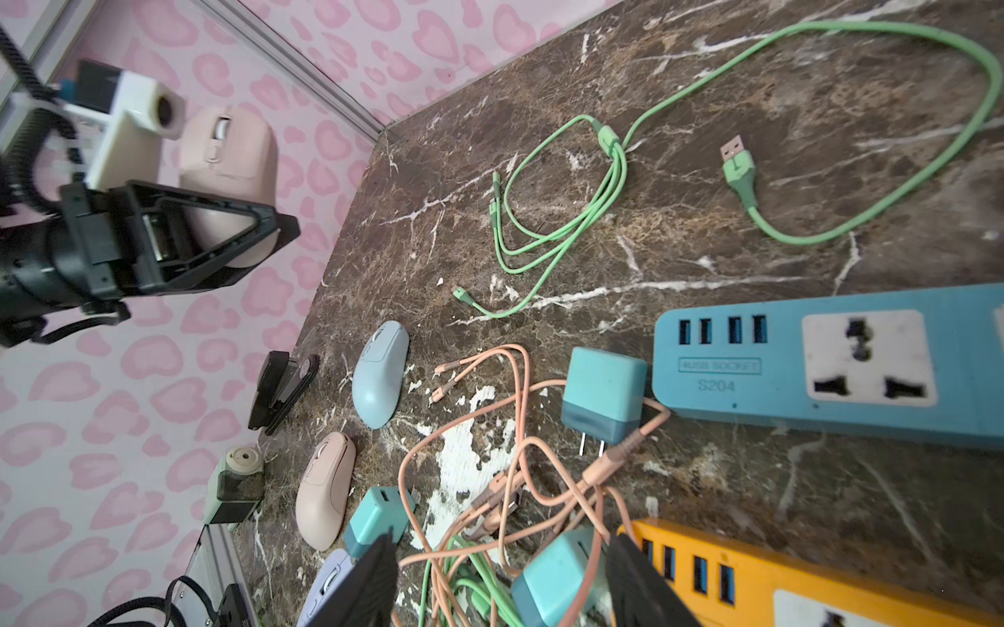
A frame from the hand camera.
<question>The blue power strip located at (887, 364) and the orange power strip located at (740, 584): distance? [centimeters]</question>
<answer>Approximately 9.6cm</answer>
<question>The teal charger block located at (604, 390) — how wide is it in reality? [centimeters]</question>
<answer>Approximately 4.5cm</answer>
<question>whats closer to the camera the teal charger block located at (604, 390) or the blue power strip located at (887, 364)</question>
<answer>The blue power strip</answer>
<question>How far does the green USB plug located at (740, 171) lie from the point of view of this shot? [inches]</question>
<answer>Approximately 8.3in</answer>
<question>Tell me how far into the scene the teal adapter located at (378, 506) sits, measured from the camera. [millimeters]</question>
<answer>Approximately 283mm</answer>
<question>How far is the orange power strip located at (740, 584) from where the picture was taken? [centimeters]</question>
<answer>Approximately 13.8cm</answer>
